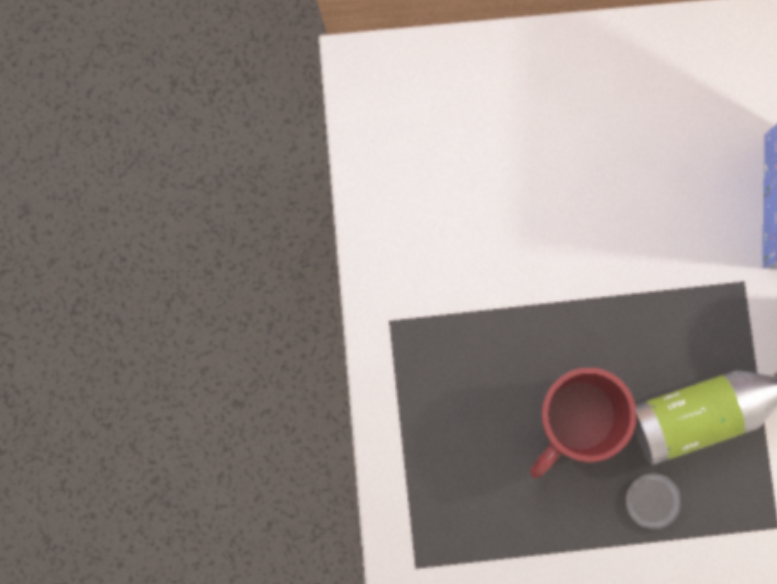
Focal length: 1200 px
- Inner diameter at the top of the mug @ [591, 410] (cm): 7.5 cm
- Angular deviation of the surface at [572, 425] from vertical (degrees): 90°
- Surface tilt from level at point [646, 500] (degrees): 0°
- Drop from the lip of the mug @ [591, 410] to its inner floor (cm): 7.4 cm
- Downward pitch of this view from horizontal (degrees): 83°
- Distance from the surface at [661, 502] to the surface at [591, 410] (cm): 11.1 cm
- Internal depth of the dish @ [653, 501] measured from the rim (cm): 0.7 cm
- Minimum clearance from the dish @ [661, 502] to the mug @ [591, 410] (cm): 4.4 cm
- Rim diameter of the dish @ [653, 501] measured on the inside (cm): 4.8 cm
